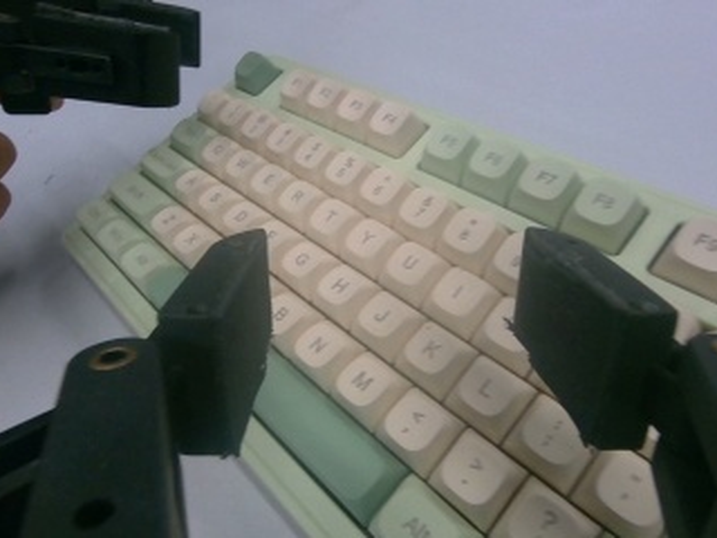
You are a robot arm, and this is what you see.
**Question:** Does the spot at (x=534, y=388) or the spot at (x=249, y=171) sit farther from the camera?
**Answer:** The spot at (x=249, y=171)

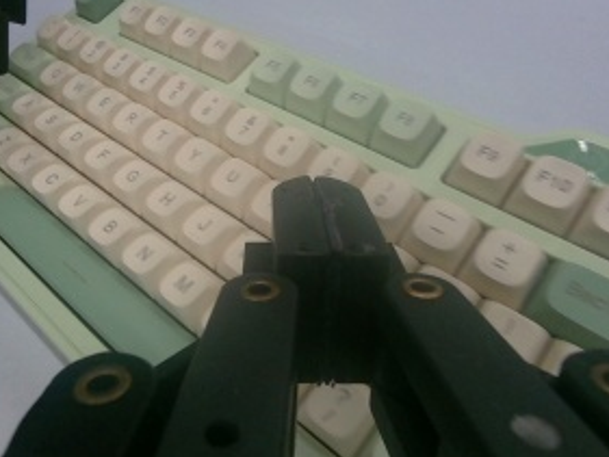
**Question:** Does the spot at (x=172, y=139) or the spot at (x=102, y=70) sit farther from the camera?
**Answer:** The spot at (x=102, y=70)

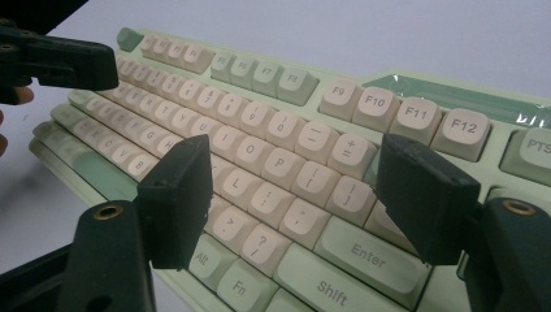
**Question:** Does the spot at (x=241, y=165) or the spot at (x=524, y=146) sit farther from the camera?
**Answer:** The spot at (x=241, y=165)

